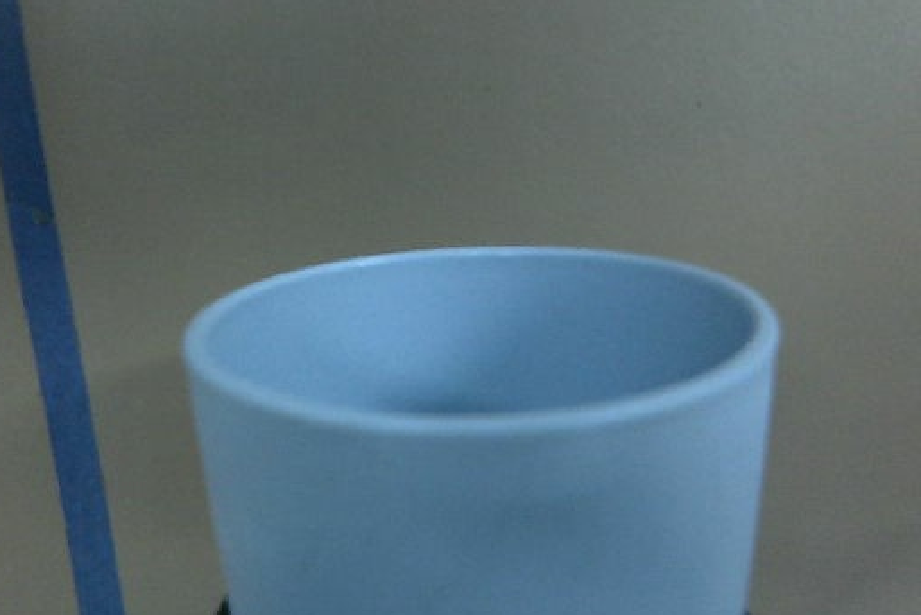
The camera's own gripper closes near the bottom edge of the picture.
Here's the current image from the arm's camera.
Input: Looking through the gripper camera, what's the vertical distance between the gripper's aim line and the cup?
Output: Around 4.5 cm up, I think.
